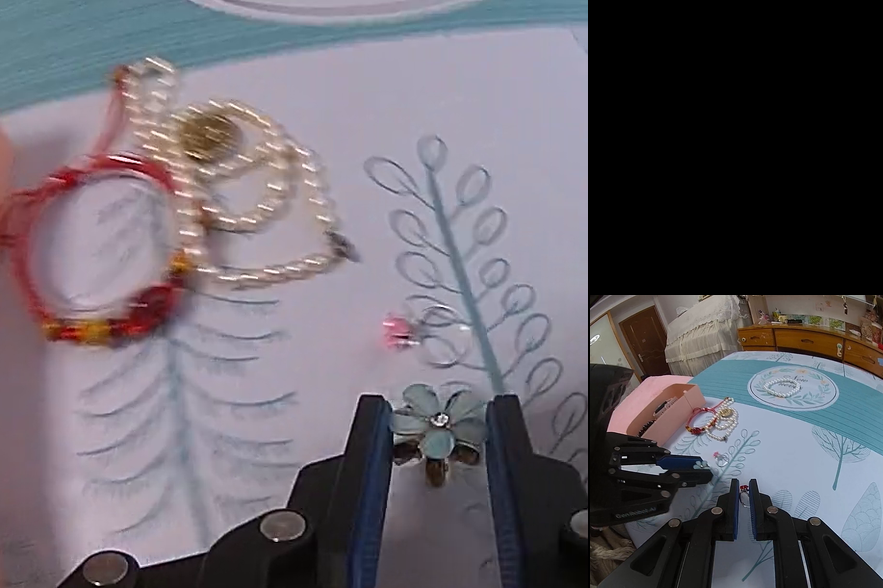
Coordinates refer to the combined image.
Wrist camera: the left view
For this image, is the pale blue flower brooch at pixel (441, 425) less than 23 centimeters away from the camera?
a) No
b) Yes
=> b
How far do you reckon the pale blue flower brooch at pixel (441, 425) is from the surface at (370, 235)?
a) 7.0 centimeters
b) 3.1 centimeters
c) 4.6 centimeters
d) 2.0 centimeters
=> a
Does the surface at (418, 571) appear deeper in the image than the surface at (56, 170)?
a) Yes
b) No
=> b
